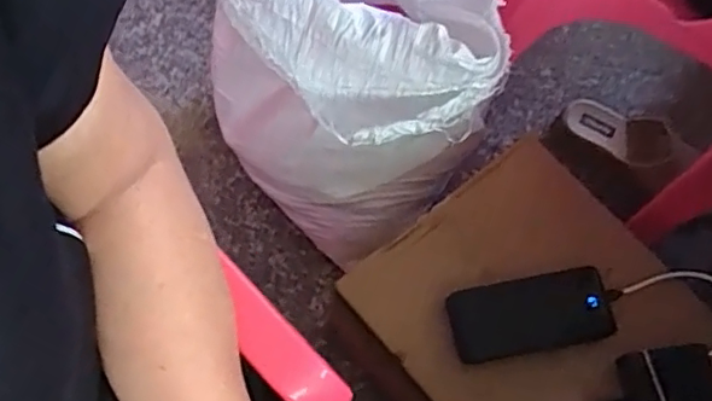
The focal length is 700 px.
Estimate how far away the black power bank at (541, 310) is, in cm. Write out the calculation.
Edge pixels: (449, 329), (613, 298)
Physical size ≈ 16.9 cm
Size in the image = sqrt((613 - 449)^2 + (329 - 298)^2) = 167 px
Depth = focal length * physical size / size in the image = 700 * 16.9 / 167 = 70.8 cm
